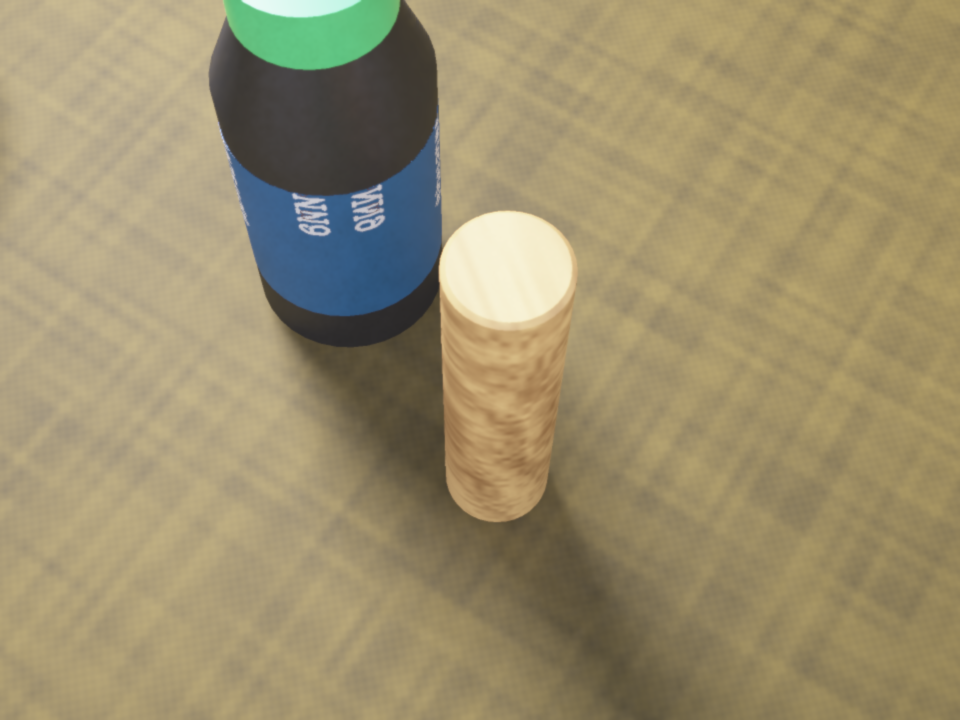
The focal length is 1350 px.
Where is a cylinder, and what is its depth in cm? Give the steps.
Pixel: (503, 358)
Opposite edges: (443, 368), (563, 364)
Apparent size = √((563 - 443)² + (368 - 364)²) = 120 px
Physical size ≈ 2.1 cm
Depth = focal length · physical size / apparent size = 1350 · 2.1 / 120 = 23.6 cm
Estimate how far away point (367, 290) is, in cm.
28.2
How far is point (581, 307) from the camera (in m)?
0.31
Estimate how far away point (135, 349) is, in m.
0.30
